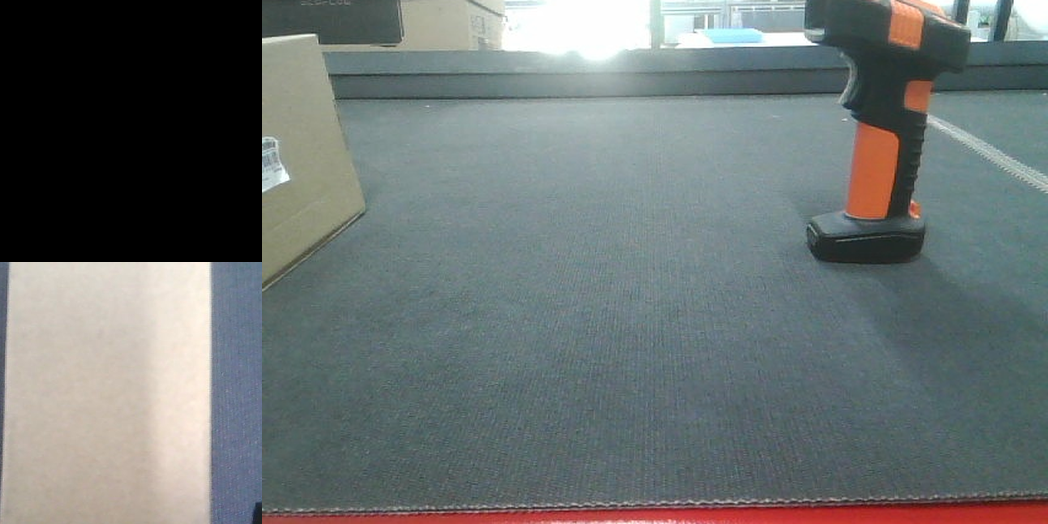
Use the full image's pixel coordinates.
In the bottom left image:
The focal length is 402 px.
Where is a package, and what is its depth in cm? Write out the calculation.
Location: (106, 431)
Opposite edges: (4, 430), (210, 430)
Size in pixels = 210 − 4 = 206 px
Actual size ≈ 5.5 cm
Depth = focal length × actual size / size in pixels = 402 × 5.5 / 206 = 10.7 cm
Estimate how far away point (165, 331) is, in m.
0.110
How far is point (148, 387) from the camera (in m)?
0.108
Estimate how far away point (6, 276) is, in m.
0.255
